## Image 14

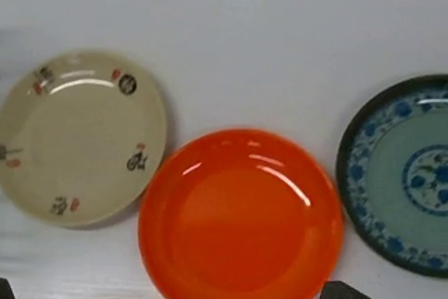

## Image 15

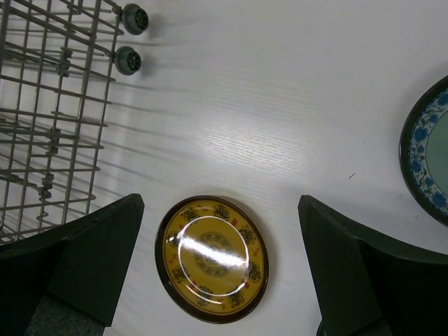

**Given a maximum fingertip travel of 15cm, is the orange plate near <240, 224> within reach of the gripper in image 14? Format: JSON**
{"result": false}

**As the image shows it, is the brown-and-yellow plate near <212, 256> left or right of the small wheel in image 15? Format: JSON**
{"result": "right"}

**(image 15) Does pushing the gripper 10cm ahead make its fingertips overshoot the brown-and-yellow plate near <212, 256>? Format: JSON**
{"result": true}

